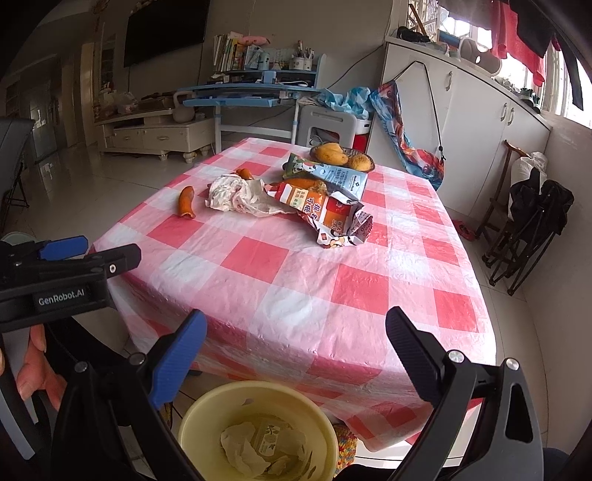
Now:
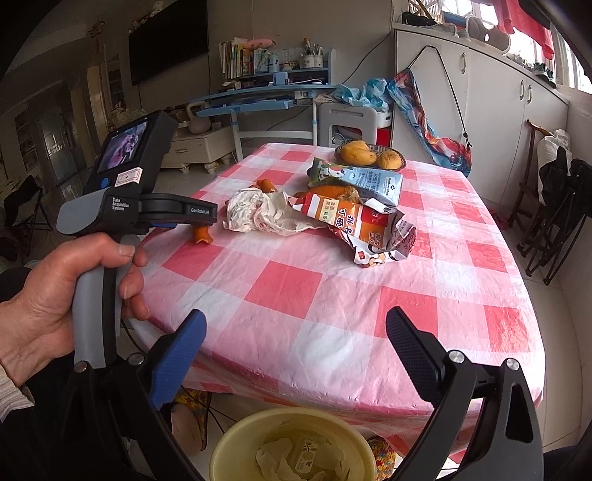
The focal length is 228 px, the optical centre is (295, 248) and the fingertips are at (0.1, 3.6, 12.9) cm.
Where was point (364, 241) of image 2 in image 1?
[327, 226]
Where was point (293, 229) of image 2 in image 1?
[267, 211]
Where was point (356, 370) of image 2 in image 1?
[314, 327]
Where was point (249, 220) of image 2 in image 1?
[228, 201]
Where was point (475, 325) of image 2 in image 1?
[424, 304]
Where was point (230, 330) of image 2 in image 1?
[206, 290]
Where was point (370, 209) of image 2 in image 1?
[335, 200]
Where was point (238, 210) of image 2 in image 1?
[220, 191]
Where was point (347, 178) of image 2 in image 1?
[318, 173]
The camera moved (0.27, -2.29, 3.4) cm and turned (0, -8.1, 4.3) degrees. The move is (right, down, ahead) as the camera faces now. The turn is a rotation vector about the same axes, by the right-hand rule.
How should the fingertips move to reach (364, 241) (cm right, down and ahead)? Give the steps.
Match in image 1: (327, 226)
Lens distortion: small
Without the rotation = (327, 226) rotated by (0, 8.1, -4.3) degrees = (359, 222)
Disparity in y = 222 - 241 = -19 px
Pixels from centre = 222 - 248 = -26 px
Depth = (focal length * move down - pixels from centre * move ahead) / disparity = (228 * (-2.29) - (-26) * 3.4) / (-19) = (-522.12 - (-88.4)) / (-19) = -433.72 / (-19) = 22.8 cm
Right of the camera: about 7.1 cm
Down from the camera: about -0.8 cm
Offset = (right, down, depth) - fingertips = (7.1, -0.8, 22.8) - (0.1, 3.6, 12.9) = (7.0, -4.4, 9.9) cm
Would closing now pinch that exact spot? no
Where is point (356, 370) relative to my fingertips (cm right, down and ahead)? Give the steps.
Match in image 1: (314, 327)
Lens distortion: too large to triangulate
Depth by eye: about 13.8 cm
Right of the camera: about 4.2 cm
Down from the camera: about 8.5 cm
Offset = (right, down, depth) - fingertips = (4.2, 8.5, 13.8) - (0.1, 3.6, 12.9) = (4.1, 4.9, 0.9) cm
Would closing now pinch that exact spot? no
